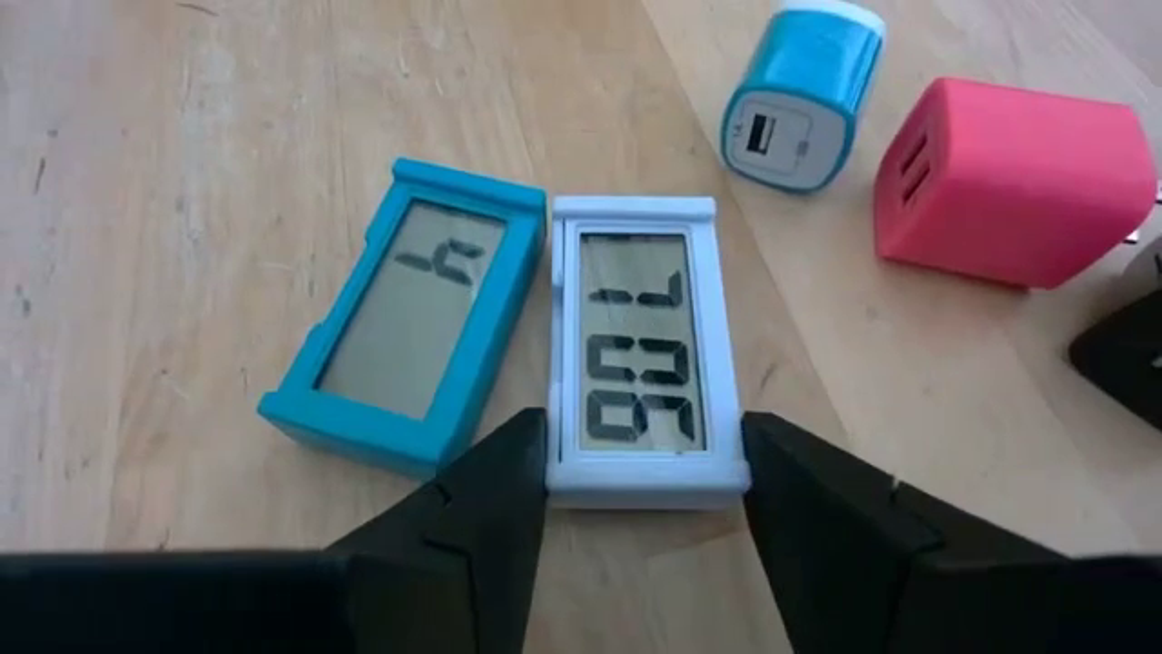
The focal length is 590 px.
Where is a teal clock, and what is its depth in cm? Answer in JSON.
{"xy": [382, 396], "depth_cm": 10.7}
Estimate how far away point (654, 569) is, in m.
0.106
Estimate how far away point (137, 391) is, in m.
0.117
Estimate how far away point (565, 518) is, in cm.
11.0
